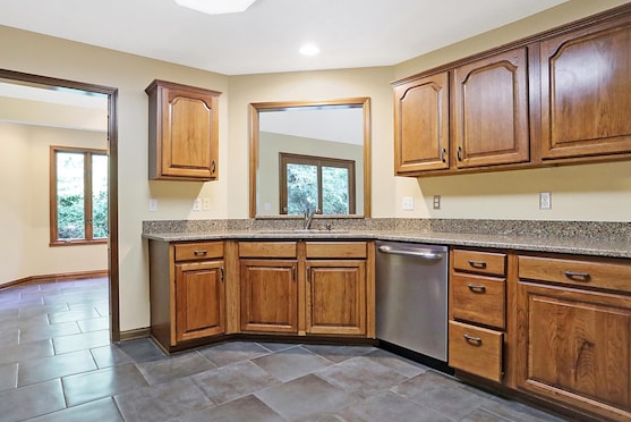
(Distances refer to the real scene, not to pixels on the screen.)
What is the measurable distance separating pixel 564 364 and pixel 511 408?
1.22 ft

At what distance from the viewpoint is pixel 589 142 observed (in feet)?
7.07

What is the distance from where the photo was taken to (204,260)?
9.47ft

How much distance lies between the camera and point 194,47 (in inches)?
117

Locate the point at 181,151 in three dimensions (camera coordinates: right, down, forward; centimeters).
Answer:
(-109, -49, 304)

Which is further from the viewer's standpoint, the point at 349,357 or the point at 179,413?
the point at 349,357

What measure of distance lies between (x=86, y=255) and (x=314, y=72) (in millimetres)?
4708

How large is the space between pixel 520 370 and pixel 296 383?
1.25 metres

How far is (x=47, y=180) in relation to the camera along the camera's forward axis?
5.49 meters

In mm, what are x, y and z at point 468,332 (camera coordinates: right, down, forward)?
(912, 727, 2348)

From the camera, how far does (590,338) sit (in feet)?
6.18

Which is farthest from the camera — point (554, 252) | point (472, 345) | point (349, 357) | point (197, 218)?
point (197, 218)

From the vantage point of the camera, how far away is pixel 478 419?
199cm

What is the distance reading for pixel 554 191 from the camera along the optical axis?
2.54 meters

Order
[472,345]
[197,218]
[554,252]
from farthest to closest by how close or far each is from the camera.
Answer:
[197,218], [472,345], [554,252]

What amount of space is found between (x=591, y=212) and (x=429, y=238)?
0.95 meters

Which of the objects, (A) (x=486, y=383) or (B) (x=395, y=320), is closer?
(A) (x=486, y=383)

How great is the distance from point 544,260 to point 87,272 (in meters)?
6.12

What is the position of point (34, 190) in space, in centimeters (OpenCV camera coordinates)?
(-412, -31, 540)

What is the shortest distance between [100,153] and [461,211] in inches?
218

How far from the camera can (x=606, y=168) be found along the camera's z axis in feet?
7.62

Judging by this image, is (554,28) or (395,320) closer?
(554,28)

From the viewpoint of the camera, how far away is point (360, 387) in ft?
7.58
